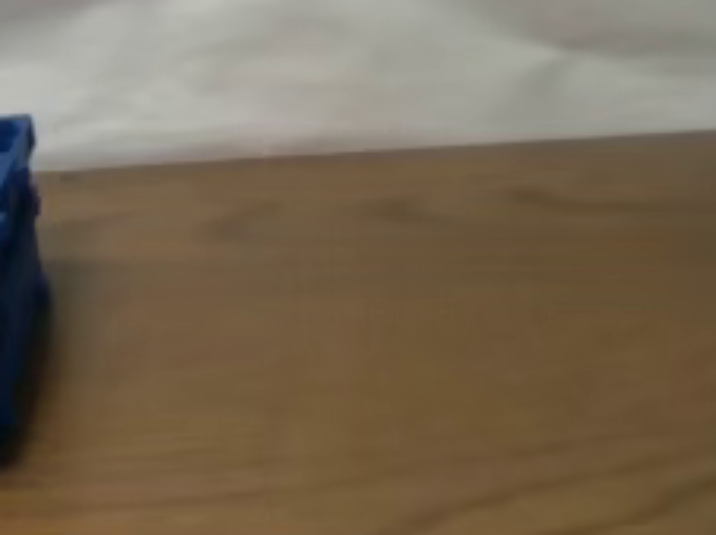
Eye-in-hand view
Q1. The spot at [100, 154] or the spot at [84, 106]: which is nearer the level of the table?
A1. It's the spot at [100, 154].

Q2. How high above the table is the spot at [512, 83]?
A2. It's 4.4 centimetres up.

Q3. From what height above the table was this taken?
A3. The camera is at 24.3 centimetres.

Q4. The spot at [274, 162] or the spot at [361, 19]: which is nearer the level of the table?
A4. It's the spot at [274, 162].

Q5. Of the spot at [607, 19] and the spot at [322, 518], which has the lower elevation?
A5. The spot at [322, 518] is lower.

